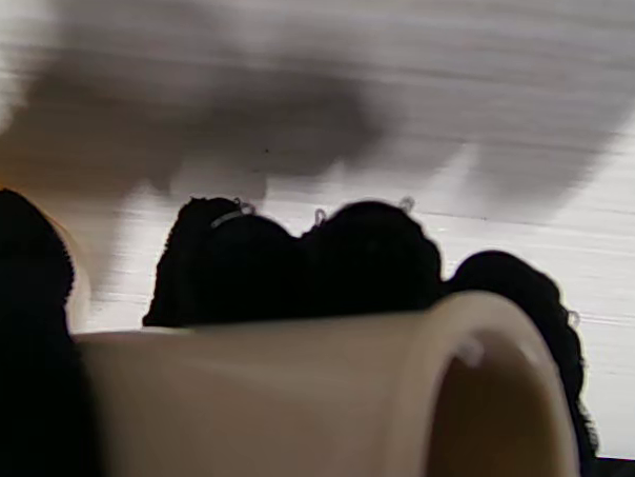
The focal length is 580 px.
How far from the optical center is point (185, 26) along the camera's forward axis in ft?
0.276

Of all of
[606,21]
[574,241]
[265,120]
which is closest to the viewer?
[606,21]

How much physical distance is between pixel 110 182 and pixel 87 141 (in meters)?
0.017

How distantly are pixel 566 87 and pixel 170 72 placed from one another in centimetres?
6.3

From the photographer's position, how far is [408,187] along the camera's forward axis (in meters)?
0.123

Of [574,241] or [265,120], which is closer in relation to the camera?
[265,120]

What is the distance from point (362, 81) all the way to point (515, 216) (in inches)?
2.24

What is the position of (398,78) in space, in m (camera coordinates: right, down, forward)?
(0.013, -0.026, 0.091)

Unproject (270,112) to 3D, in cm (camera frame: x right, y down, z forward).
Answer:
(-0.9, -2.3, 10.2)

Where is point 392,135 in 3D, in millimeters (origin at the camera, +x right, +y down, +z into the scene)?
(14, -19, 106)

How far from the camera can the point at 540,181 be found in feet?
0.382

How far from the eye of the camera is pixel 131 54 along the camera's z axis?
9.0cm

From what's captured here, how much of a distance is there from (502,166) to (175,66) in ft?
0.210

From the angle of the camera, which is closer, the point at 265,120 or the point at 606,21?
the point at 606,21

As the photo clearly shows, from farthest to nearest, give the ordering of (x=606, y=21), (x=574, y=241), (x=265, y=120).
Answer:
(x=574, y=241), (x=265, y=120), (x=606, y=21)

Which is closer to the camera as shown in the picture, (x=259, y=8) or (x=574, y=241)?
(x=259, y=8)

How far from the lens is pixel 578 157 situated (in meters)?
0.108

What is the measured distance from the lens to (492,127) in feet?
0.333

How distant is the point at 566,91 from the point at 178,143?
7.1 cm

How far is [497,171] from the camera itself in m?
0.114

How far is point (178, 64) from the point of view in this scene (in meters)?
0.092

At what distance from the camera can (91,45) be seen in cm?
8.9

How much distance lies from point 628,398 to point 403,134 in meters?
0.266
